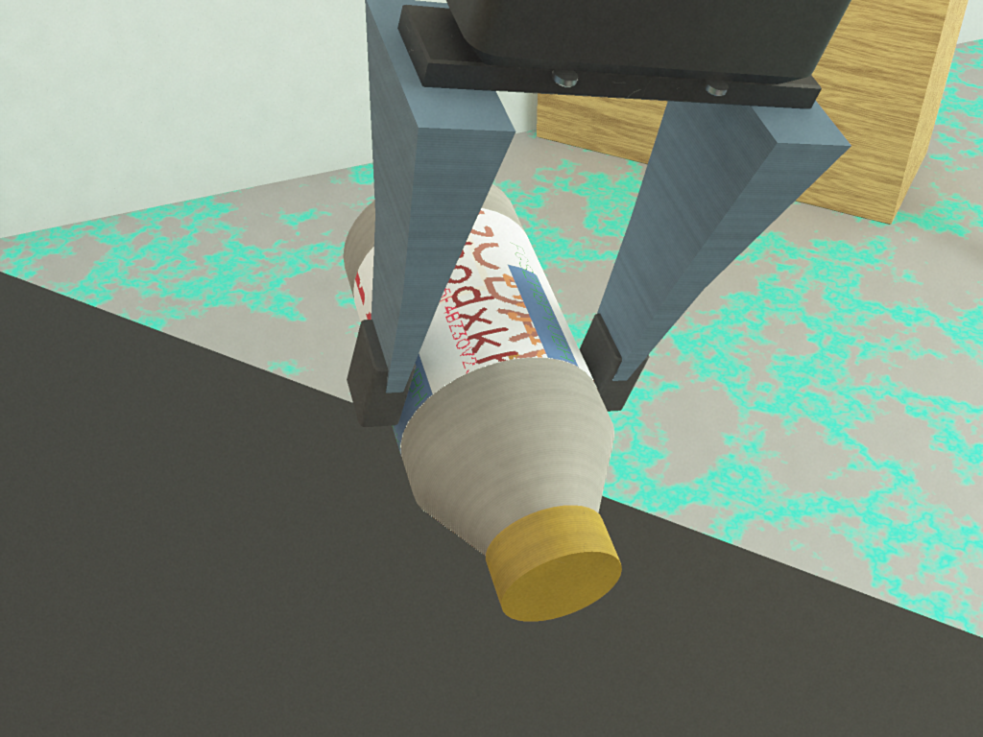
Query: Is point column 390, row 175 or point column 79, row 227 the nearer one?
Result: point column 390, row 175
Query: Which one is closer up, point column 626, row 206 or the bottle at pixel column 505, row 420?
Result: the bottle at pixel column 505, row 420
Query: Estimate depth: point column 659, row 385.
Result: around 1652 millimetres
Query: need distance point column 411, row 470 to the bottle at pixel column 505, row 420
Result: around 30 millimetres
Query: Please give distance of point column 79, row 227 from point column 626, row 206.
Result: around 992 millimetres
Query: which of point column 964, row 129 and point column 411, row 470 does the camera see from farther away
Result: point column 964, row 129
